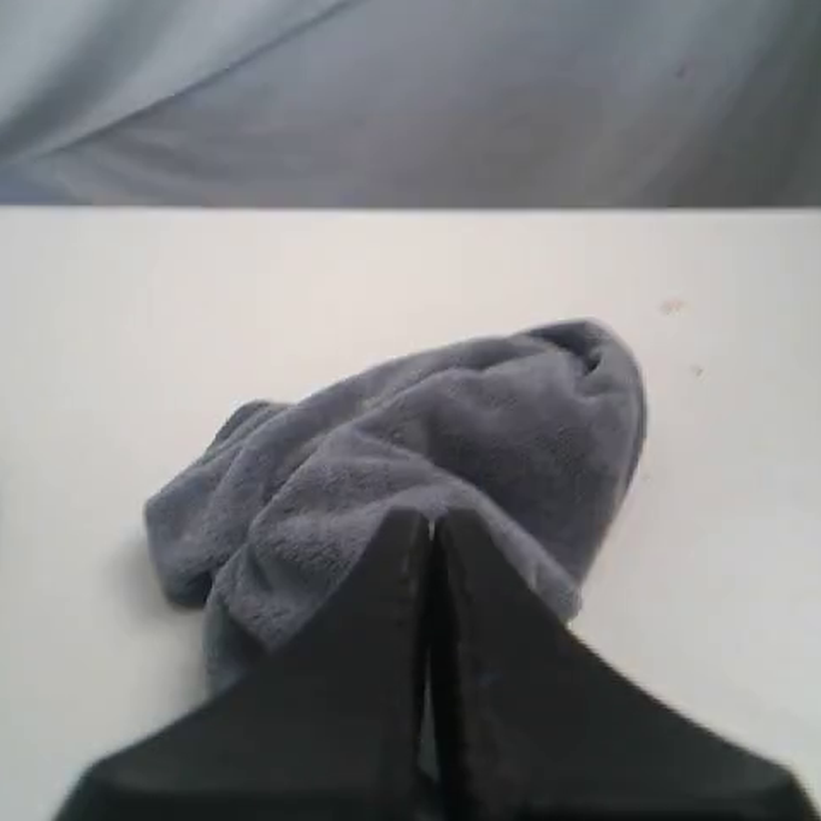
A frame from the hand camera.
Query: How big is the gap between the gripper tips and the towel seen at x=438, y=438? No need to be exact.
Result: 310 mm
